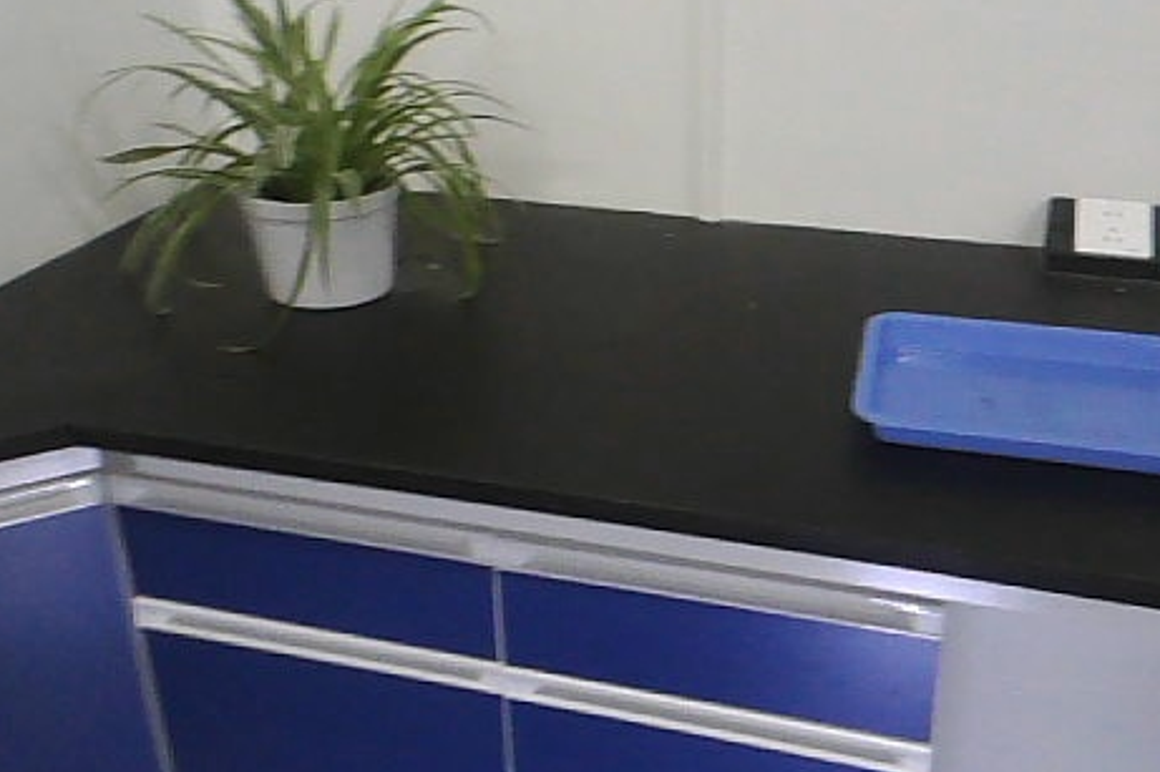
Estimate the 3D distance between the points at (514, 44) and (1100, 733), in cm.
109.8
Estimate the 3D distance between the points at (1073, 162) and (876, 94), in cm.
25.3
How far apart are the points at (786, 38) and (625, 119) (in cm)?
23.3
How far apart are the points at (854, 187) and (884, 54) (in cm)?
16.6
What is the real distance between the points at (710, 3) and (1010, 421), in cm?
67.7
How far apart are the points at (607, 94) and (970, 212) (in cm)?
48.6
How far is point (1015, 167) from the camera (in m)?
1.53
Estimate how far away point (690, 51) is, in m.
1.54
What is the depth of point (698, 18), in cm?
152.2
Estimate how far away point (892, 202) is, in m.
1.57
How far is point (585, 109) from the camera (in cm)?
161.6
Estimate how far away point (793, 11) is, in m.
1.49
